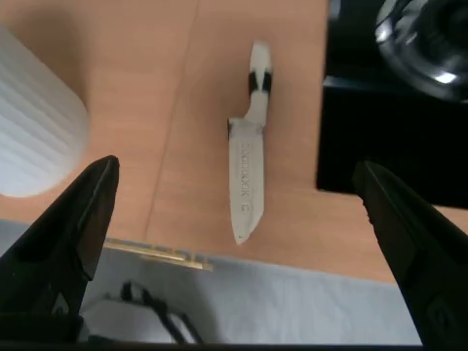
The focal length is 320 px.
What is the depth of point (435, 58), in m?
0.41
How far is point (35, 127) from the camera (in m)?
0.34
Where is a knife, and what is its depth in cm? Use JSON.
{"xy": [246, 127], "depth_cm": 41.0}
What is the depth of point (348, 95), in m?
0.43
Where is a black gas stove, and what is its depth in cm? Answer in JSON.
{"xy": [448, 144], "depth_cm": 39.4}
